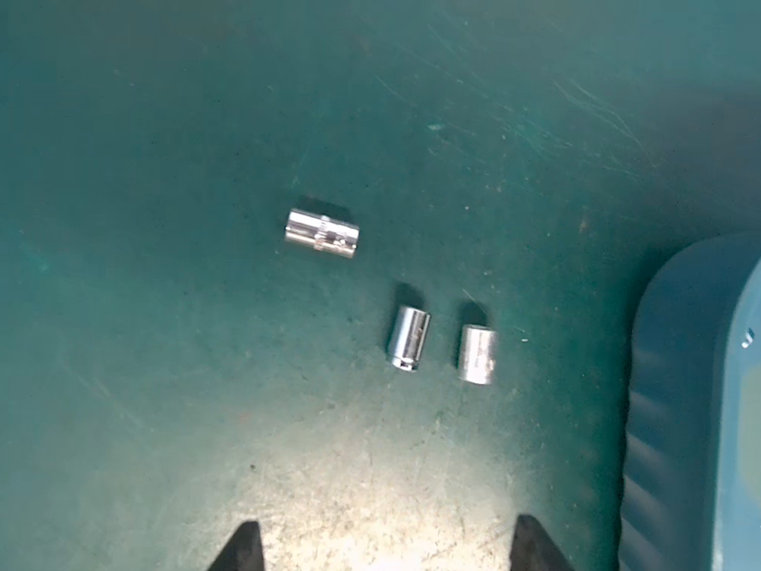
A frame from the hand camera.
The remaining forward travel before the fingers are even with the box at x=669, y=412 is 2 inches.
